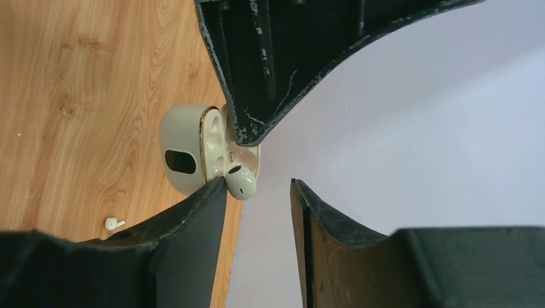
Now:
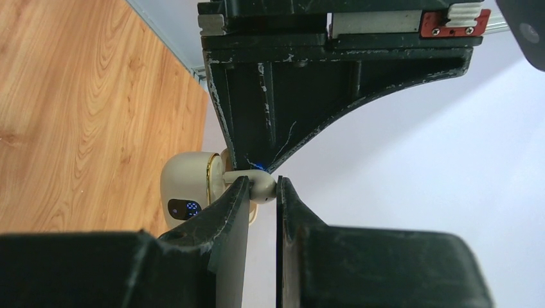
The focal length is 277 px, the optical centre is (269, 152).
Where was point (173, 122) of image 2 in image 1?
hidden
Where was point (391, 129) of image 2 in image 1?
[491, 55]
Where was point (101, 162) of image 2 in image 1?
[171, 74]
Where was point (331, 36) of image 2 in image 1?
moved
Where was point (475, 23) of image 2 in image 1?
moved
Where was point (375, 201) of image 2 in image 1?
[449, 139]
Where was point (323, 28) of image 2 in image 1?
moved
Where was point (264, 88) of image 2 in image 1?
moved
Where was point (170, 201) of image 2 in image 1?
moved
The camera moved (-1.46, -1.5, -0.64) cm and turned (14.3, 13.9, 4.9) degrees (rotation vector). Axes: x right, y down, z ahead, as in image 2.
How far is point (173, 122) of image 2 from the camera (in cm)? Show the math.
Match in image 1: hidden, so can't triangulate
Depth ≈ 63.6 cm
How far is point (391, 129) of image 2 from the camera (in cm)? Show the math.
Match in image 1: (491, 55)
Lens distortion: small
With the camera's turn undone = (491, 55) rotated by (-14.3, -13.9, -4.9) degrees = (384, 123)
Parallax in x = 384 - 391 = -7 px, too small to triangulate
Depth ≈ 62.5 cm
